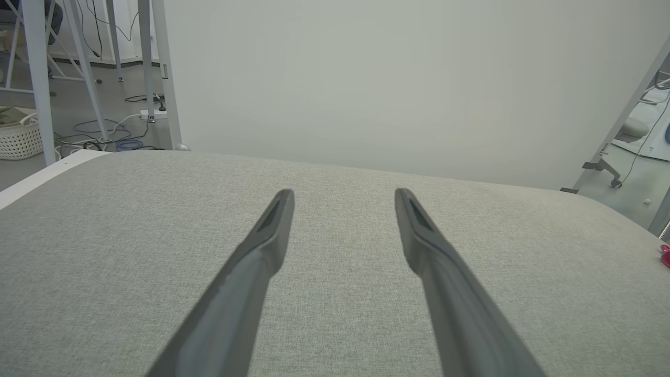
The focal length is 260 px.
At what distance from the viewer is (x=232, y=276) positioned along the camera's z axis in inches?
2.67

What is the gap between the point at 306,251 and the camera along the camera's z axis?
0.278 metres

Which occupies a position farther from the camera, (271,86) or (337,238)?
(271,86)

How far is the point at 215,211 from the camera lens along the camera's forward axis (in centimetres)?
31.4

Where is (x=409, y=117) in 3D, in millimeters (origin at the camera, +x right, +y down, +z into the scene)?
(200, -165, 672)

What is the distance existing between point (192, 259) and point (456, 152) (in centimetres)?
69.4

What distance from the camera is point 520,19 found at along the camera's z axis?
1.789 ft

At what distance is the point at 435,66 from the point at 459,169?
305mm

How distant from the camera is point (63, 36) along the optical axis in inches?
80.34

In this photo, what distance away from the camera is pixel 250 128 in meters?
0.700

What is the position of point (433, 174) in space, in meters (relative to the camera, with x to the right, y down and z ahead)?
(0.295, -0.016, 0.755)

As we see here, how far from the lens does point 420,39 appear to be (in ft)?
1.888

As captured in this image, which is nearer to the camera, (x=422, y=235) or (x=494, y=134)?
(x=422, y=235)

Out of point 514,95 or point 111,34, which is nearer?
point 514,95

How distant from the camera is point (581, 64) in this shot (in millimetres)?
586

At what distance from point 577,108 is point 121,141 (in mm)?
1771

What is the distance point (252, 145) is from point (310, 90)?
0.755 feet
